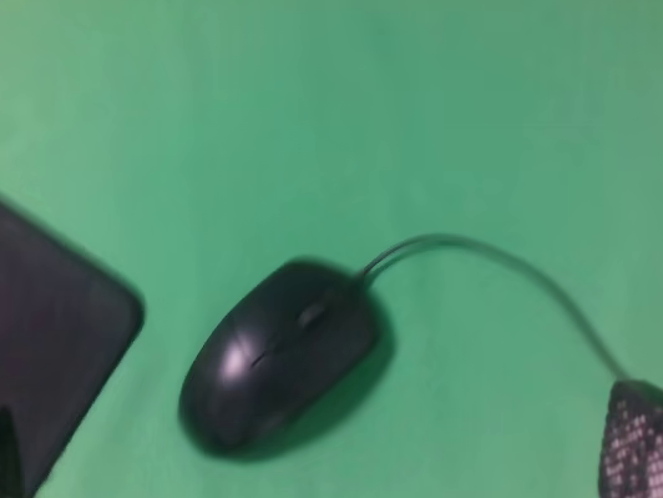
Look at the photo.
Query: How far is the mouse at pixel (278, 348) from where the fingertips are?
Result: Approximately 22.8 cm.
